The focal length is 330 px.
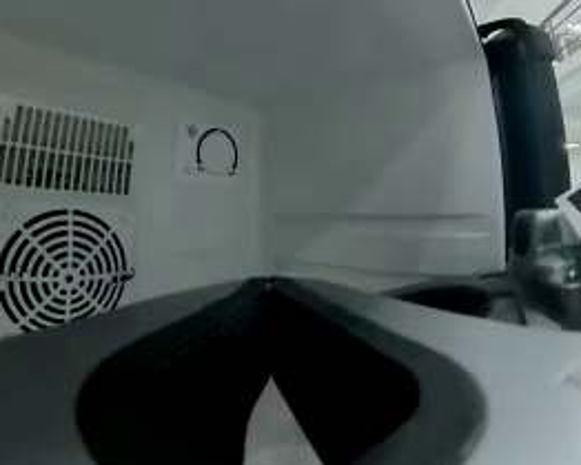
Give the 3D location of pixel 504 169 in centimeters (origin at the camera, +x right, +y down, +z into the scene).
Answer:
(15.4, -3.6, 21.9)

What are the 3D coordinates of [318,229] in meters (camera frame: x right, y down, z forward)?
(0.023, -0.002, 0.283)

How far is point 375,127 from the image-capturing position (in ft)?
0.792

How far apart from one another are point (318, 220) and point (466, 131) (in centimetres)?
13.4

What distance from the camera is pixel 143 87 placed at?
0.216 meters

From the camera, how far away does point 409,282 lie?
0.805 ft

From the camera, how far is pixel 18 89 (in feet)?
0.505

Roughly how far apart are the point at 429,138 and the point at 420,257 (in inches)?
3.33

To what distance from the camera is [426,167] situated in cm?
22.6

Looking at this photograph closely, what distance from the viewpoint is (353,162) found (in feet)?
0.844

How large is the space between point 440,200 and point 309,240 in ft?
0.364

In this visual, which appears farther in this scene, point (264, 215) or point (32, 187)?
point (264, 215)

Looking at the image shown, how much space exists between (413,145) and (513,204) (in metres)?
0.088

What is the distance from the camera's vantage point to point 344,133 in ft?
0.844

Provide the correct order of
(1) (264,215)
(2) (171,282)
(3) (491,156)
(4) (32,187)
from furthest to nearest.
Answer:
1. (1) (264,215)
2. (2) (171,282)
3. (3) (491,156)
4. (4) (32,187)

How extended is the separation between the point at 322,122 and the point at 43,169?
21.1 cm

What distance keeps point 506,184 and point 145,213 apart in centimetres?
26.1

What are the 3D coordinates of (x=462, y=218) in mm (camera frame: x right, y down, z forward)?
(115, -5, 218)

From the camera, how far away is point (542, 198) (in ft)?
0.700

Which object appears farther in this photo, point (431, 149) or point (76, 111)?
point (431, 149)

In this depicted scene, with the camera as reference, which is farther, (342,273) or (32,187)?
(342,273)

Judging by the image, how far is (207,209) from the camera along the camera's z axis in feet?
0.913

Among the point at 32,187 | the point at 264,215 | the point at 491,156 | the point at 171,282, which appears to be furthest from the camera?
the point at 264,215
